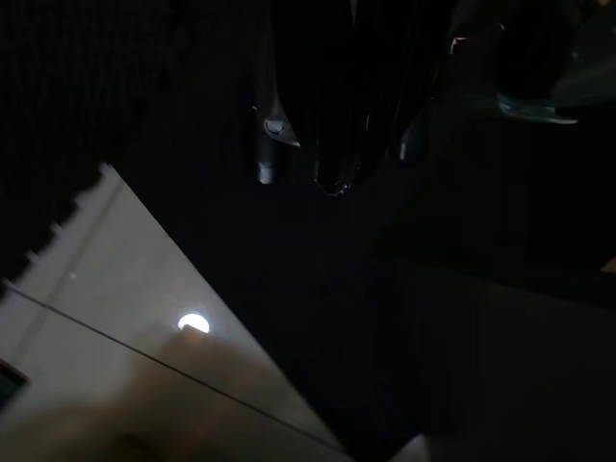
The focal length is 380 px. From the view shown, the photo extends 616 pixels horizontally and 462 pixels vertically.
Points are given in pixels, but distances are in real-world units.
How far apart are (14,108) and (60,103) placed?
4.8cm

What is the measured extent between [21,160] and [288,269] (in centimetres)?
38.7

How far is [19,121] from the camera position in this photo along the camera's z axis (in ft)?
1.47

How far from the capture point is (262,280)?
616 mm

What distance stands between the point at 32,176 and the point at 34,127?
0.214 feet

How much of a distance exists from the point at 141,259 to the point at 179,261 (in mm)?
55

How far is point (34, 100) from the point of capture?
0.45 m

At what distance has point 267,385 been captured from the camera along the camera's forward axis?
628 mm

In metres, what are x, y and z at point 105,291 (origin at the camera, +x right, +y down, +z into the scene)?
(-0.305, 0.081, 0.575)

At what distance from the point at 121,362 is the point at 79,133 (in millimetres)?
340

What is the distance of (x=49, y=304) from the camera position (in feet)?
1.85

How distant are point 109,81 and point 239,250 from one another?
0.964 feet

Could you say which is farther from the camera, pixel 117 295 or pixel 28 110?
pixel 117 295

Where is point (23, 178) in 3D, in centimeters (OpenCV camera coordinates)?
(-36.0, -7.5, 48.2)

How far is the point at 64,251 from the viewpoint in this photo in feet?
1.85

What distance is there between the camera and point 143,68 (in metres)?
0.53

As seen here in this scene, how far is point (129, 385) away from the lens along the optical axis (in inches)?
23.10

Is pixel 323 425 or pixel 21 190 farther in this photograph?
pixel 323 425

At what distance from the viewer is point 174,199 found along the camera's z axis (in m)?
0.58

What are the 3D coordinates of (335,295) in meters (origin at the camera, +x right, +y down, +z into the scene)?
(0.047, 0.097, 0.640)

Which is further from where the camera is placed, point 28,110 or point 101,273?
point 101,273
